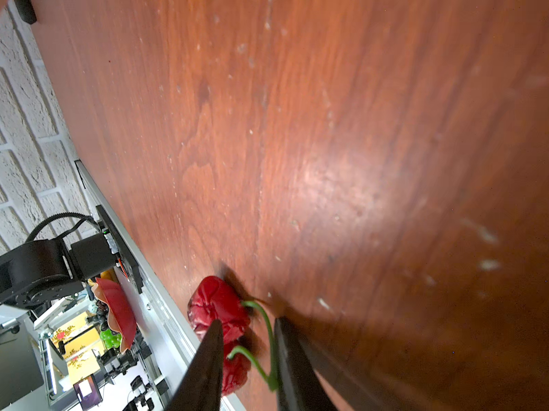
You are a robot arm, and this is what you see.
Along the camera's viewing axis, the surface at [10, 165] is 45.3 cm out.
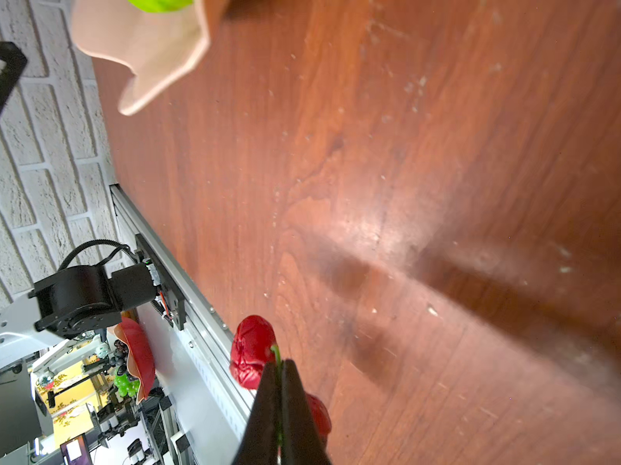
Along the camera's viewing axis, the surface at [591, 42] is 7.0 cm out.
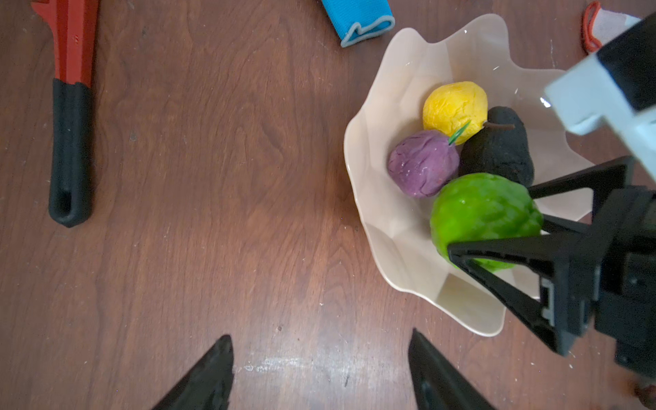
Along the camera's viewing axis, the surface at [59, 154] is 18.4 cm out.
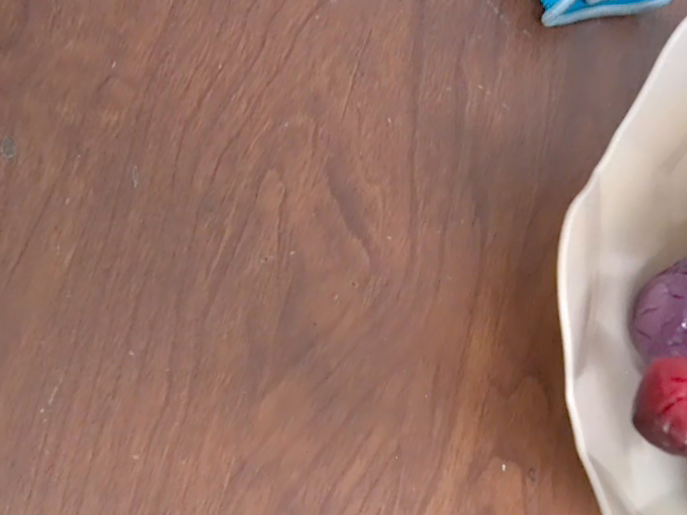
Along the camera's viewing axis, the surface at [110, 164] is 24.9 cm out.
